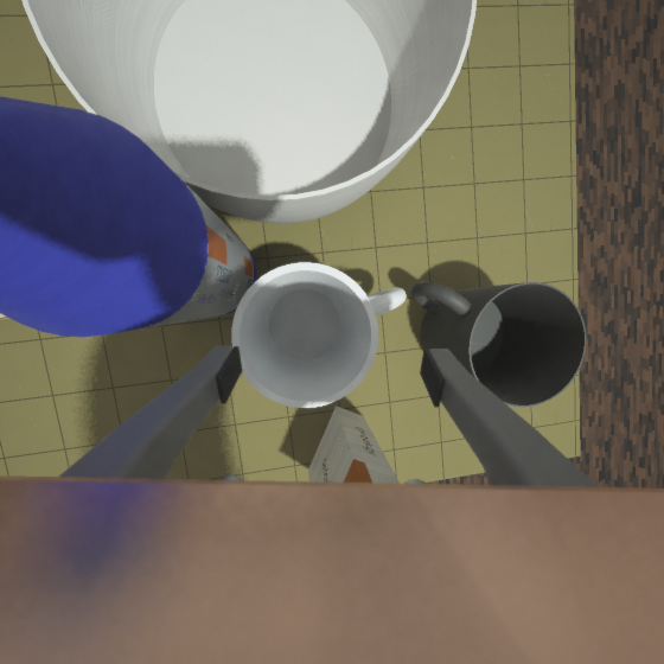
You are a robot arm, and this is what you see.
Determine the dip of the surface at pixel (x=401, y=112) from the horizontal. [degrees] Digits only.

76

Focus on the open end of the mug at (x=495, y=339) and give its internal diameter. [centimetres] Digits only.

7.4

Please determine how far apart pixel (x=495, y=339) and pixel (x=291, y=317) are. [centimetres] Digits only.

17.3

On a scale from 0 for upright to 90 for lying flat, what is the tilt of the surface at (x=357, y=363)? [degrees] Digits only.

5

